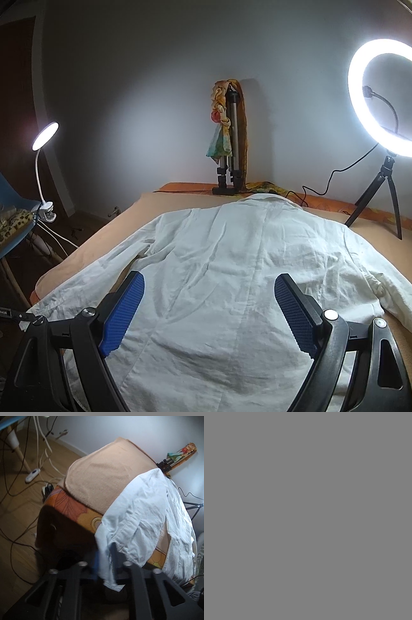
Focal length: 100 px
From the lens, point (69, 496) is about 14 centimeters away.
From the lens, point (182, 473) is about 46 centimeters away.
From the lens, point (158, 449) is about 43 centimeters away.
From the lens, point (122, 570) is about 7 centimeters away.
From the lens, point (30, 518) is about 34 centimeters away.
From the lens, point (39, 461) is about 44 centimeters away.
